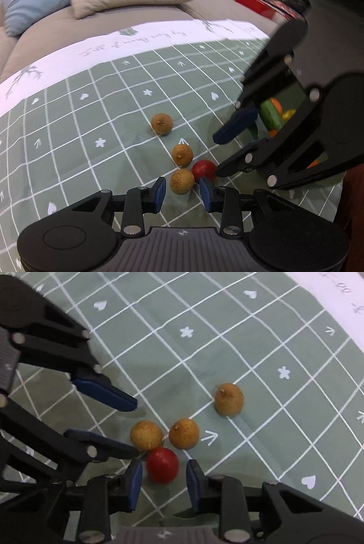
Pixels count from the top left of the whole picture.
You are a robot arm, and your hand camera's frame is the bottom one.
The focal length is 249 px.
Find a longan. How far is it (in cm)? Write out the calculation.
Pixel: (145, 435)
Opposite edges: (139, 421), (152, 450)
Size in the image = sqrt((152 - 139)^2 + (450 - 421)^2) = 32 px
Actual size ≈ 2.6 cm
Distance = focal length * actual size / size in the image = 249 * 2.6 / 32 = 20.2 cm
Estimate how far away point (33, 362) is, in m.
0.137
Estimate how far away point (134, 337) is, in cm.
25.1
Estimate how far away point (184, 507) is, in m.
0.203
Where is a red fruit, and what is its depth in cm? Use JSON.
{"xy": [162, 465], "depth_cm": 19.4}
